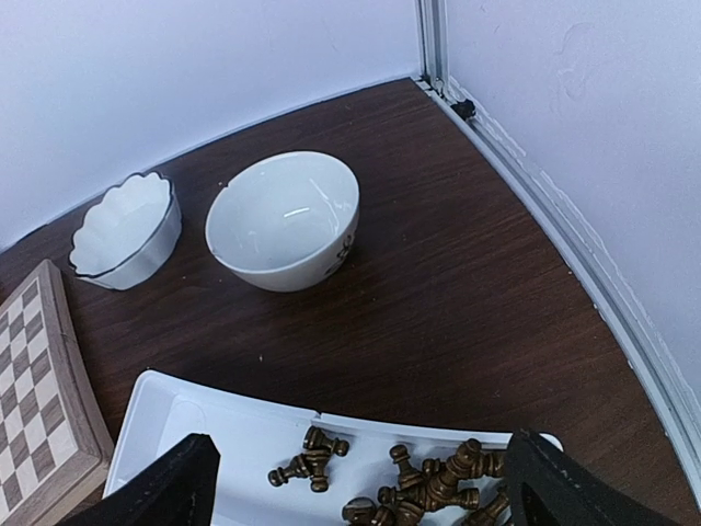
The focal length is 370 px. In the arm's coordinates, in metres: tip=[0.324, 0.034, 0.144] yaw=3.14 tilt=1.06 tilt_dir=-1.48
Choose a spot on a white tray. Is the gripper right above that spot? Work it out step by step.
White tray: at (256, 435)
Where the gripper would land: (399, 478)
Gap right in the image ~ -0.095 m
Gap up in the image ~ 0.030 m
Image right, in the arm's axes = (cos(yaw), sin(yaw)) = (cos(3.14), sin(3.14)) = (-1.000, 0.002)
Image up, in the arm's axes = (-sin(yaw), cos(yaw)) = (-0.002, -1.000)
Move = gap right * image right + gap up * image up = -0.095 * (-1.000, 0.002) + 0.030 * (-0.002, -1.000) = (0.095, -0.030) m
Target = tip + move = (0.324, 0.034) + (0.095, -0.030) = (0.419, 0.004) m
Distance to move = sqrt(0.095**2 + (-0.030)**2) = 0.100 m
Lined up (within 0.02 m)? 0.100 >= 0.02, so no
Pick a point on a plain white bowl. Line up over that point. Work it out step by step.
Plain white bowl: at (283, 218)
Where the gripper would land: (399, 478)
Gap right in the image ~ -0.082 m
Gap up in the image ~ 0.202 m
Image right, in the arm's axes = (cos(yaw), sin(yaw)) = (cos(3.14), sin(3.14)) = (-1.000, 0.002)
Image up, in the arm's axes = (-sin(yaw), cos(yaw)) = (-0.002, -1.000)
Move = gap right * image right + gap up * image up = -0.082 * (-1.000, 0.002) + 0.202 * (-0.002, -1.000) = (0.082, -0.202) m
Target = tip + move = (0.324, 0.034) + (0.082, -0.202) = (0.406, -0.168) m
Distance to move = sqrt(0.082**2 + (-0.202)**2) = 0.218 m
Lined up before the move (within 0.02 m)? 0.218 >= 0.02, so no
